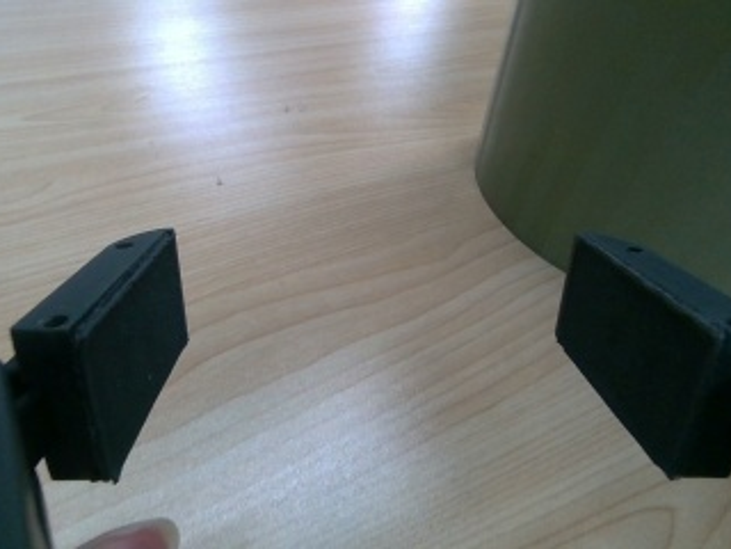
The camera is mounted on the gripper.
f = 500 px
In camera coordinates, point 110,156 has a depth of 240 mm.
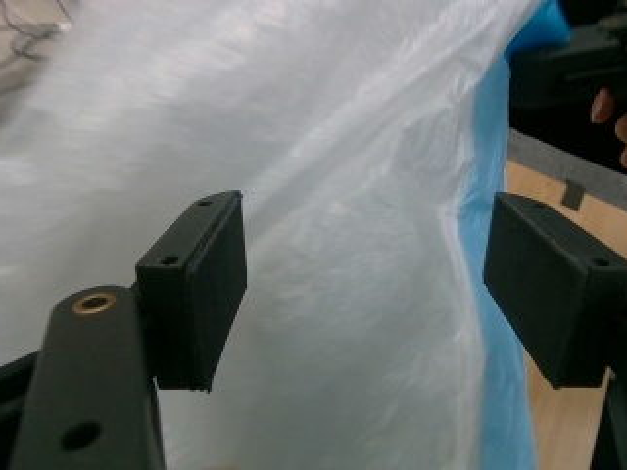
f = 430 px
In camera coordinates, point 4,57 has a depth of 1726 mm.
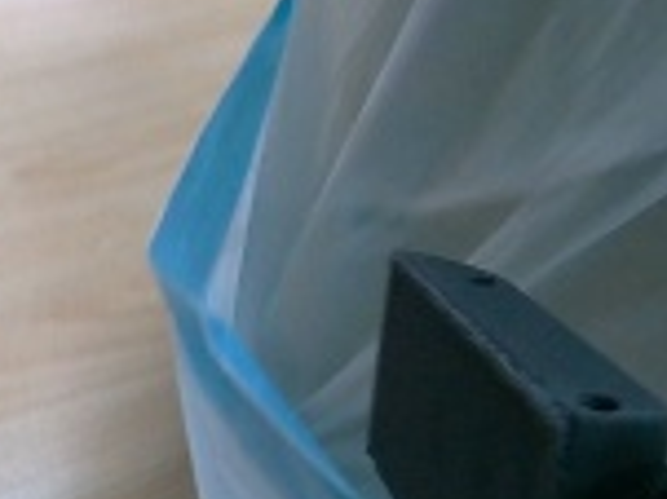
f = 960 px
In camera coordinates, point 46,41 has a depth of 351 mm.
